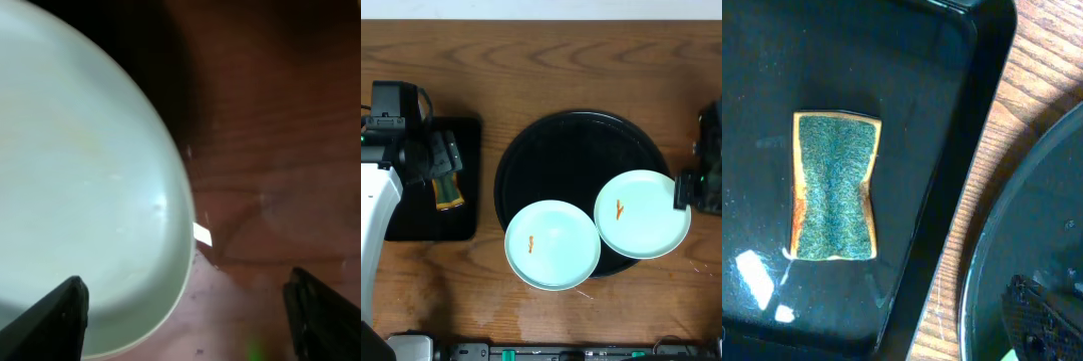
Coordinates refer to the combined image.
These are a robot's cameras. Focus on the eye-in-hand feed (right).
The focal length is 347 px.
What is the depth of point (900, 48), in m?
0.23
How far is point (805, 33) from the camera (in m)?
0.23
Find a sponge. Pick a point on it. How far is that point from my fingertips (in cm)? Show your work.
Where the fingertips would meet: pixel (858, 292), depth ≈ 9.5 cm
Sponge: pixel (836, 185), depth ≈ 21.9 cm
Forward = object depth − fingertip depth = 21.9 − 9.5 = 12.4 cm
Right of the fingertips ≈ -1.5 cm
Down from the fingertips ≈ -2.4 cm
Straight-line distance = √(forward² + right² + down²) = √(12.4² + (-1.5)² + (-2.4)²) = 12.7 cm
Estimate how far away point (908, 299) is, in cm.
23.3
